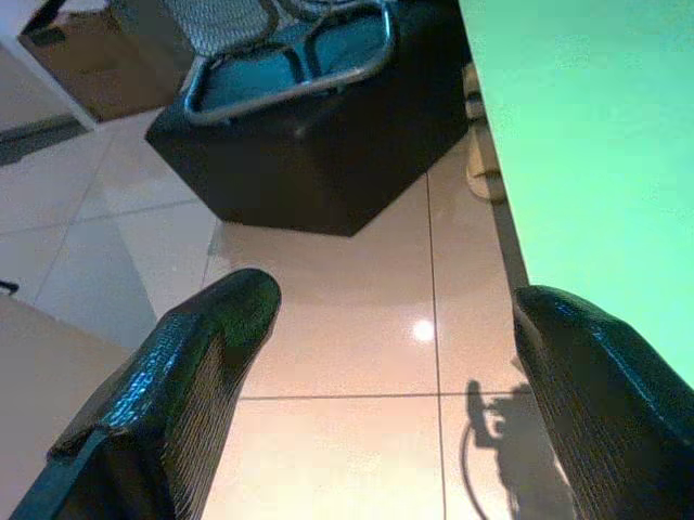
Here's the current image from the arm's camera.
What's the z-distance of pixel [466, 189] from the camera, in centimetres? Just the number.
89.1
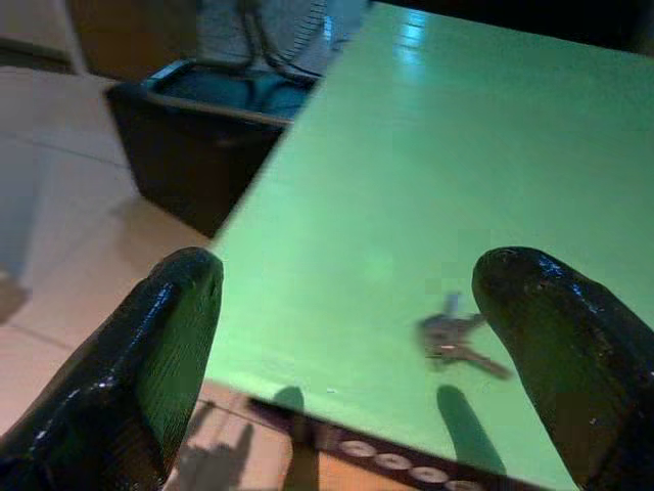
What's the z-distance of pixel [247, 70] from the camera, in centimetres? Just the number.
90.1
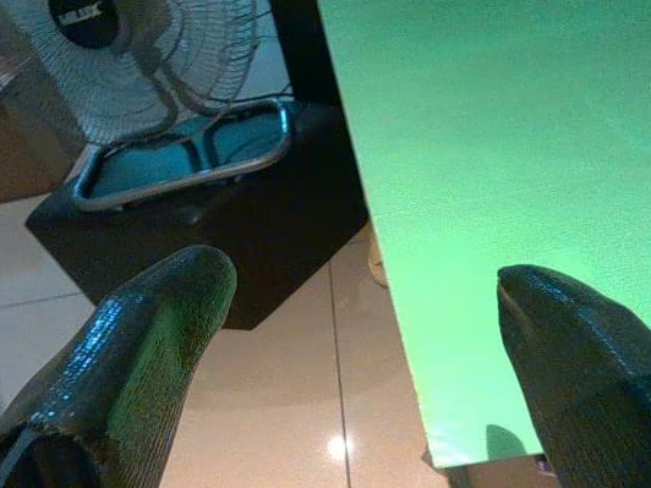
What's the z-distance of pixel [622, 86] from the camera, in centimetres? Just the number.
37.7
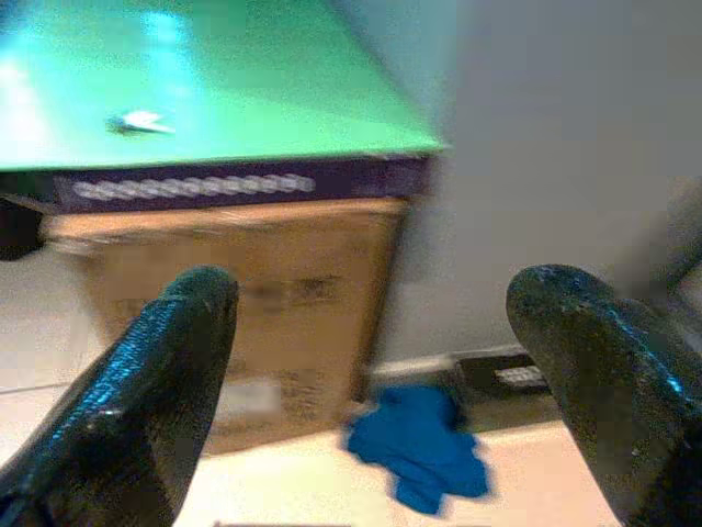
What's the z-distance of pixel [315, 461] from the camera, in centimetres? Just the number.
74.3
